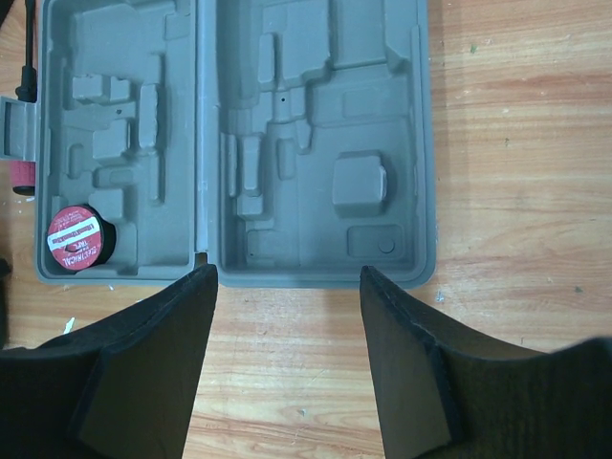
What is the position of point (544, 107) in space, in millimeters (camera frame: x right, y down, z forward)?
(124, -61, 189)

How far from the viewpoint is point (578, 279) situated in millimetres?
181

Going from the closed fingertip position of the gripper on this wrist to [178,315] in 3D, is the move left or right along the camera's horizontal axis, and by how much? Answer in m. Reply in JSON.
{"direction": "left", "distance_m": 0.029}

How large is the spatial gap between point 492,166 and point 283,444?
19.5cm

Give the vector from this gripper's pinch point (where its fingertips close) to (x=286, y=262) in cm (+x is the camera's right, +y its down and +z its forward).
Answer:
(-0.3, 0.1, 6.6)

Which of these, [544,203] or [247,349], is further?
[247,349]

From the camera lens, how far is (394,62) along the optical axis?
0.636 feet

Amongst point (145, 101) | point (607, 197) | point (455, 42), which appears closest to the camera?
point (607, 197)

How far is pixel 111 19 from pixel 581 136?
0.989 feet

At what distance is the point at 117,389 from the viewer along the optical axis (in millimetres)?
71

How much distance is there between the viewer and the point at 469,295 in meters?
0.194

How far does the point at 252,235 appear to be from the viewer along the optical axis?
221mm

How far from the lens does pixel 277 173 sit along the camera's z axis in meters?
0.217

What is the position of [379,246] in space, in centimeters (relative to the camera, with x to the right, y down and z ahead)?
(4.1, 1.0, 20.0)

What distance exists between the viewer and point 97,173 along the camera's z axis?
0.251 metres

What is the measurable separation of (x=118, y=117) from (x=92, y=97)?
0.020m

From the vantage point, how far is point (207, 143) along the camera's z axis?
0.213m

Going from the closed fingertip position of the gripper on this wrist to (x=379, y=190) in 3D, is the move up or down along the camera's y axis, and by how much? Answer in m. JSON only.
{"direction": "up", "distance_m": 0.038}

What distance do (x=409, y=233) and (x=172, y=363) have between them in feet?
0.449

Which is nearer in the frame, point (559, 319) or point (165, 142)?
point (559, 319)

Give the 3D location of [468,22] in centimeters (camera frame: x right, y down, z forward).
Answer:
(9.0, -11.2, 20.1)

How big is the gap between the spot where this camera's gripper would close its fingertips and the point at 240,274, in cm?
6.1

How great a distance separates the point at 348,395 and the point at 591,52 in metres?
0.219

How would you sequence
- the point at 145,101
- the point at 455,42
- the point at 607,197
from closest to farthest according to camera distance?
the point at 607,197 < the point at 455,42 < the point at 145,101

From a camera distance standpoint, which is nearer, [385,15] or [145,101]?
[385,15]

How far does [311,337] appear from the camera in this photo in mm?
215

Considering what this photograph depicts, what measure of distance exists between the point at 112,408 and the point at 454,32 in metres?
0.228
